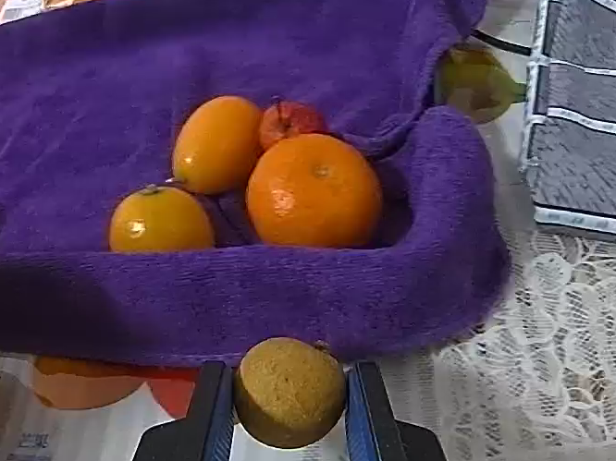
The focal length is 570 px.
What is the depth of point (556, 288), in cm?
15.8
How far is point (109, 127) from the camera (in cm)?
26.3
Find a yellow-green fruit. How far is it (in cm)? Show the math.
Pixel: (290, 387)
Edges: (289, 338), (289, 448)
Apparent size = 448 − 338 = 110 px
Physical size ≈ 2.3 cm
Distance from the camera = focal length × physical size / apparent size = 570 × 2.3 / 110 = 11.9 cm
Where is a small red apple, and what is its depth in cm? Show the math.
Pixel: (286, 120)
Edges: (259, 130), (317, 111)
Apparent size = √((317 − 259)² + (130 − 111)²) = 61 px
Physical size ≈ 2.1 cm
Distance from the camera = focal length × physical size / apparent size = 570 × 2.1 / 61 = 19.6 cm
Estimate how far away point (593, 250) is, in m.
0.163
